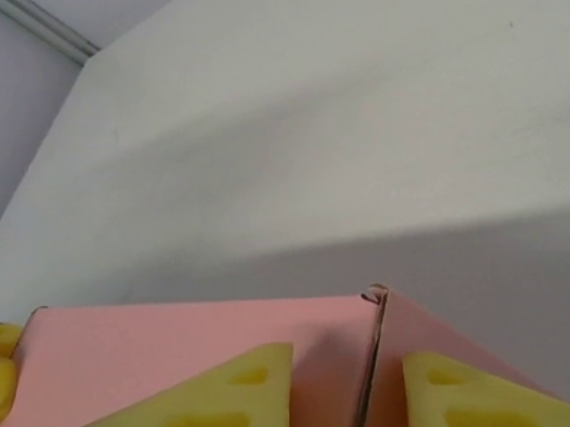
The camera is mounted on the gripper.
Operator: Measured only along the gripper's pointing direction, how far away from the fingertips is the paper box seen at [193, 340], in metres? Answer in JSON.
Robot: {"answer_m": 0.023}
Operator: Need the left-right offset of the paper box seen at [193, 340] wrt the fingertips. Use metres. Answer in JSON. Count right as positive.
Robot: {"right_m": -0.032}
